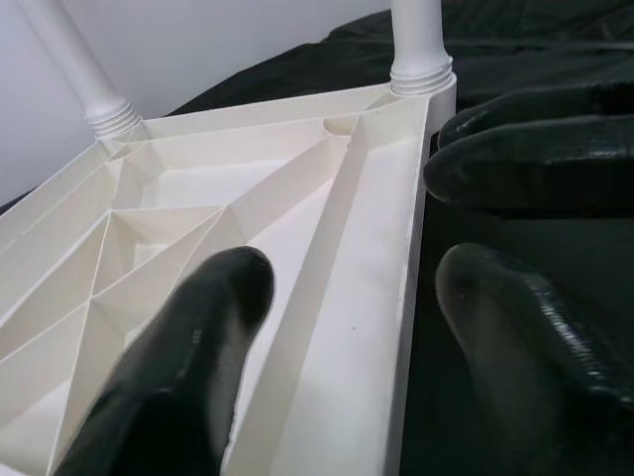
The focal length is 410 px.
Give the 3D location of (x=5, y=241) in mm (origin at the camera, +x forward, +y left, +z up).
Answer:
(281, 220, -2)

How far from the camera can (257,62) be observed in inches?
22.13

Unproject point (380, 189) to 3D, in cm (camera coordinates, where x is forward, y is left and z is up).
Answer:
(25.7, -3.9, 3.1)

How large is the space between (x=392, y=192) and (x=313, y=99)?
11.6 cm

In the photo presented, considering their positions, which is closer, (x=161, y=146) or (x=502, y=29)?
(x=161, y=146)

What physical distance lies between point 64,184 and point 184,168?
3.96 inches

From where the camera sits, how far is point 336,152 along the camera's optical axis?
0.924 ft

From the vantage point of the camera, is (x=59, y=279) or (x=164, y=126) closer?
(x=59, y=279)

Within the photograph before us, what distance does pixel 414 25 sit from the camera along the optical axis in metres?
0.273

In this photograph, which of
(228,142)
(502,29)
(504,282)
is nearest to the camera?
(504,282)

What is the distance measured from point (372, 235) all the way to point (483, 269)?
0.473 ft

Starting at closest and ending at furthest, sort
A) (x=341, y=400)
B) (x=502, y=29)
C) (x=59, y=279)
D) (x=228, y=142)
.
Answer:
(x=341, y=400), (x=59, y=279), (x=228, y=142), (x=502, y=29)

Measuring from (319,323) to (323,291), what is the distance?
0.019 metres

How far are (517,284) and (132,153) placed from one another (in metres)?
0.365

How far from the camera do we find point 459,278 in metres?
0.091

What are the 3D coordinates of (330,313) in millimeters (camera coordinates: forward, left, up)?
(191, -5, -36)

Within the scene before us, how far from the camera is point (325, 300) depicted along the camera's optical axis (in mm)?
198

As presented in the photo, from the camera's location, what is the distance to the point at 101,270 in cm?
22.9

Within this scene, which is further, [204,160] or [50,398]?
[204,160]

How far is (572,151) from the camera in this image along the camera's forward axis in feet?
0.315

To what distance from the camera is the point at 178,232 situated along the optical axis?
25.8cm

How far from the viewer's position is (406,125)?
0.935 feet

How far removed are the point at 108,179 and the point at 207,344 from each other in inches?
13.91
